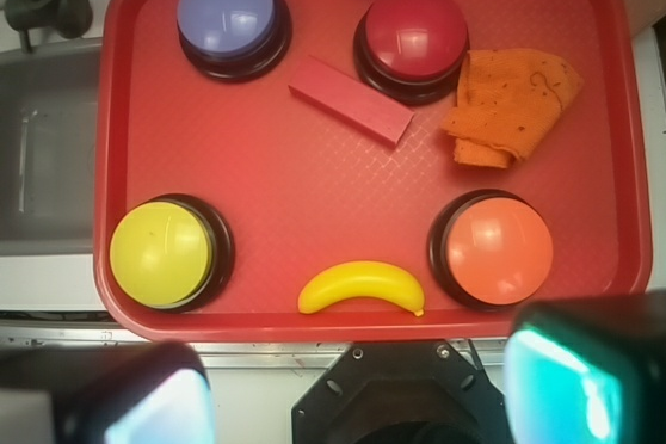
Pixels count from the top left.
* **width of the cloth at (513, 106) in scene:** 7.8 cm
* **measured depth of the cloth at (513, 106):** 28.4 cm
